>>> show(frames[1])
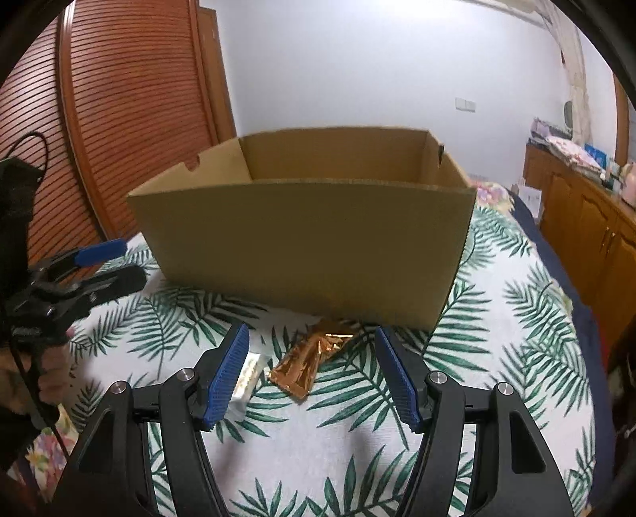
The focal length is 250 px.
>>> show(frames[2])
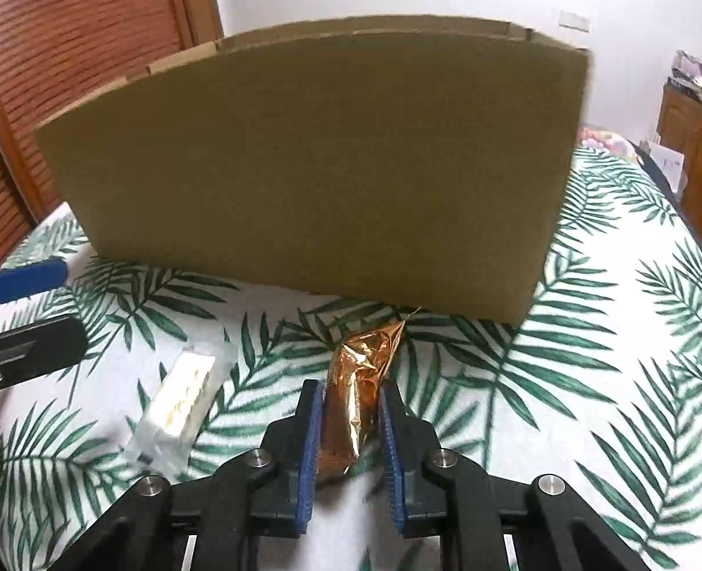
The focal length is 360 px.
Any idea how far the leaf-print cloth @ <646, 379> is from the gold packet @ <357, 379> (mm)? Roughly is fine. 141 millimetres
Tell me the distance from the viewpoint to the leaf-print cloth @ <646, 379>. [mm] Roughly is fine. 122 millimetres
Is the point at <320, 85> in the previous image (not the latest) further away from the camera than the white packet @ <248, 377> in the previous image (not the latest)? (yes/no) Yes
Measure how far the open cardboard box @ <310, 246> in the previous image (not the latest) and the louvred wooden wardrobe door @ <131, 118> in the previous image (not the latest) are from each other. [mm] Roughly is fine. 933 millimetres
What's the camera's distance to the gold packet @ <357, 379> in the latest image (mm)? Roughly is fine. 112 millimetres
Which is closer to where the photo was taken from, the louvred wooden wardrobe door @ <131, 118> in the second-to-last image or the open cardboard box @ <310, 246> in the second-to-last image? The open cardboard box
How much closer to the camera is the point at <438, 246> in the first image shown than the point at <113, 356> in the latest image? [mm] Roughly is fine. 33 millimetres
